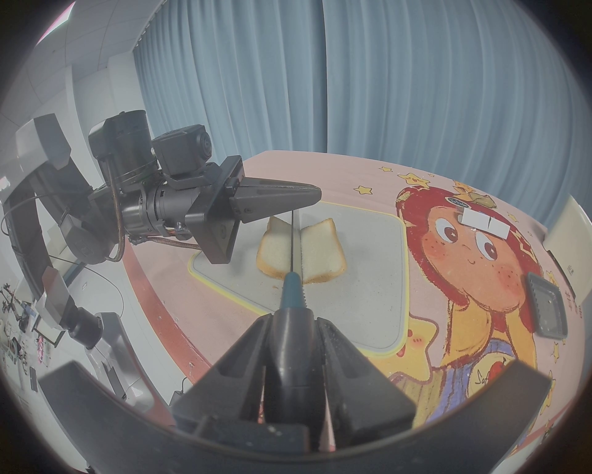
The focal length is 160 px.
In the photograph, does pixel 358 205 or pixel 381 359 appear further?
pixel 358 205

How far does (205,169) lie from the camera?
0.354 ft

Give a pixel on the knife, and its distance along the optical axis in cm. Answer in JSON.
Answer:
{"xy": [295, 243], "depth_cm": 18.2}

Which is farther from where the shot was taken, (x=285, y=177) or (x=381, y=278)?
(x=285, y=177)

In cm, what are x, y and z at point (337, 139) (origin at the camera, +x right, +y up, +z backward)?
(24.5, 57.8, -84.2)

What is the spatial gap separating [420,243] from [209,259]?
9.63 inches

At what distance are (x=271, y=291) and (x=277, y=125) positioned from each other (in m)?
1.21

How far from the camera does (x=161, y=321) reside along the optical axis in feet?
0.43

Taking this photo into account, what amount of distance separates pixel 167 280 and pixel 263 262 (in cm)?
13.9

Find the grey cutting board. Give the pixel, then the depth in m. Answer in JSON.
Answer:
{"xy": [370, 271], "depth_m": 0.160}

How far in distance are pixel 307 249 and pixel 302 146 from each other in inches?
41.49

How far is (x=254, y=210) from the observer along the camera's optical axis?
0.13m

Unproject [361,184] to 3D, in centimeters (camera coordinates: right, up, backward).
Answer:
(13.7, 11.3, -31.4)

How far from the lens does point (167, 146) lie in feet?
0.27

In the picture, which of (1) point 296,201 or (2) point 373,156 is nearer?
(1) point 296,201

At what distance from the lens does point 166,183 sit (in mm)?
113

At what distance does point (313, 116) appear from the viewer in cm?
81.0

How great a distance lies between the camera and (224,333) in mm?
126

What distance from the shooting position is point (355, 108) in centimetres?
70.7
